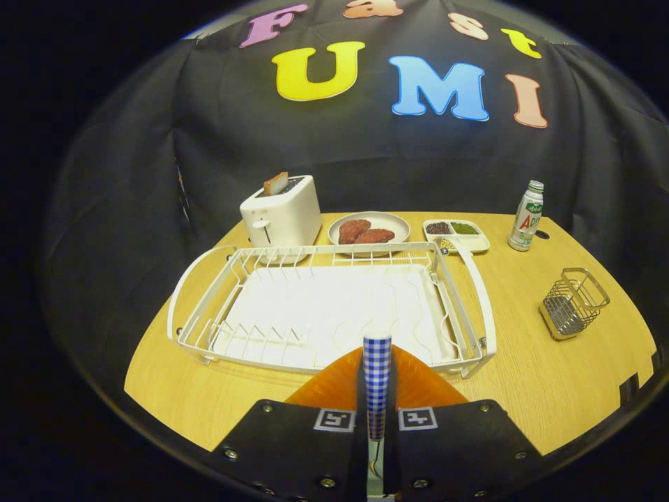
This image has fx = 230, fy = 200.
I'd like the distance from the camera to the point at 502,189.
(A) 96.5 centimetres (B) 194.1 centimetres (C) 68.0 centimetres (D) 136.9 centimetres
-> C
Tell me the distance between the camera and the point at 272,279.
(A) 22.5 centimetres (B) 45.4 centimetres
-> B
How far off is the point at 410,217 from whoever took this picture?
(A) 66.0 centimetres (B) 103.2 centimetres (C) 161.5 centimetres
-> A
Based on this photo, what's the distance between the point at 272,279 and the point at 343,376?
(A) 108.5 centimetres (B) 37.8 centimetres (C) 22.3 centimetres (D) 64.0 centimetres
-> B
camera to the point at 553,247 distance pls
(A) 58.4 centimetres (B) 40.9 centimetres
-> B
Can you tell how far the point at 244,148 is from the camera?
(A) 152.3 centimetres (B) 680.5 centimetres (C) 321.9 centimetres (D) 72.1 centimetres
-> D
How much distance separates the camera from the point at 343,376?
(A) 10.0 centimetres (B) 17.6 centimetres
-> A
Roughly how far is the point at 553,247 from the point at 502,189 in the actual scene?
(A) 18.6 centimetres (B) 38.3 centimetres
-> B
